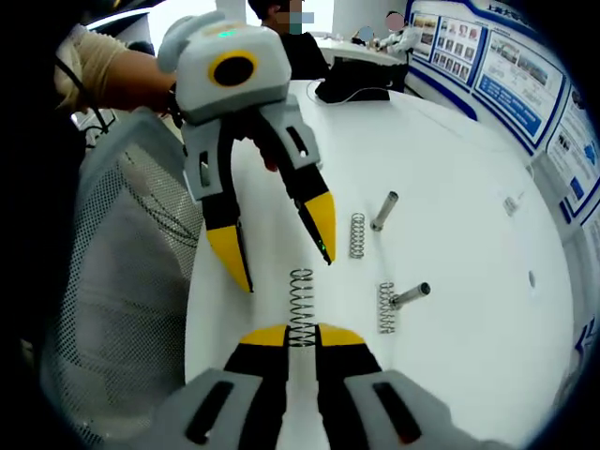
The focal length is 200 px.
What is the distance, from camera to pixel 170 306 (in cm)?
20.7

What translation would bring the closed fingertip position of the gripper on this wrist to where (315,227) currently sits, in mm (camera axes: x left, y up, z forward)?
(-4, 65, 7)

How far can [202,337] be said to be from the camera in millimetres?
162

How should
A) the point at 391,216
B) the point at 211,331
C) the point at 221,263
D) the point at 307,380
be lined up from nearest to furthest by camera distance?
the point at 307,380, the point at 211,331, the point at 221,263, the point at 391,216

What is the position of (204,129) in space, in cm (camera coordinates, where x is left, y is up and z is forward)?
(7.1, 7.3, 11.5)

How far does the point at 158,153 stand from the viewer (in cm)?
18.9

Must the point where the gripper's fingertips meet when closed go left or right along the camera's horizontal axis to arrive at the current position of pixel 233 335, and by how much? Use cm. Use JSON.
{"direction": "left", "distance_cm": 7.2}

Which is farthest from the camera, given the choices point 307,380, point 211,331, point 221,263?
point 221,263

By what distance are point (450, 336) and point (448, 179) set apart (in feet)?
0.901

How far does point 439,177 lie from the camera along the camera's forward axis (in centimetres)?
28.8

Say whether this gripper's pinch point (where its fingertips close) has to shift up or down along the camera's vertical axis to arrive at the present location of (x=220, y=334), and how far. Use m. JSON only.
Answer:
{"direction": "down", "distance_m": 0.041}

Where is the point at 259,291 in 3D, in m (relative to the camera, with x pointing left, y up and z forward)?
(0.045, -0.060, 0.191)

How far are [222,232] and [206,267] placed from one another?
0.107 m

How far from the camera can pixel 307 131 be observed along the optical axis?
0.130m

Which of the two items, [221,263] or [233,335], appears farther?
[221,263]

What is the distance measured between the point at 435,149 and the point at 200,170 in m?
0.444

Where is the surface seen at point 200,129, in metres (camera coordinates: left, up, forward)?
(0.074, 0.073, 0.115)

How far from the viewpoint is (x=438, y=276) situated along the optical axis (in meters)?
0.198

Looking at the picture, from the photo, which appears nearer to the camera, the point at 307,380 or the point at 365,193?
the point at 307,380

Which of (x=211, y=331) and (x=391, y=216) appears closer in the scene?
(x=211, y=331)

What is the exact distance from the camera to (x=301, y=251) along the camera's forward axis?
0.701ft

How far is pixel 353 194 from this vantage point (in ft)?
0.844

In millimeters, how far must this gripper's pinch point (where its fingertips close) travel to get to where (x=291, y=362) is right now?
69

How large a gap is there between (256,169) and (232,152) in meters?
0.069

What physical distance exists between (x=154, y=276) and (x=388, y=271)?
0.935ft

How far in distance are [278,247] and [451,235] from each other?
0.790ft

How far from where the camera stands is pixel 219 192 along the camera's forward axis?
0.120 meters
